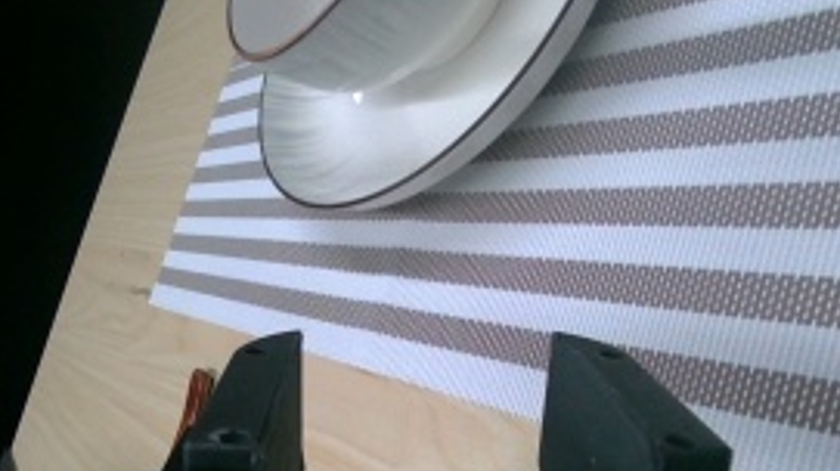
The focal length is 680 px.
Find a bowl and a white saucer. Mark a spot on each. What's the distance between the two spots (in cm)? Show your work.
Bowl: at (342, 26), depth: about 20.2 cm
White saucer: at (361, 147), depth: about 27.4 cm
Difference across the image: about 1.8 cm
Depth difference = 27.4 - 20.2 = 7.2 cm
Total distance = sqrt(difference across the image^2 + depth difference^2) = sqrt(1.8^2 + 7.2^2) = 7.4 cm
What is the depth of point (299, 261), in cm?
31.2
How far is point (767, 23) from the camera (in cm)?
17.4
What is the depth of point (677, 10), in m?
0.195
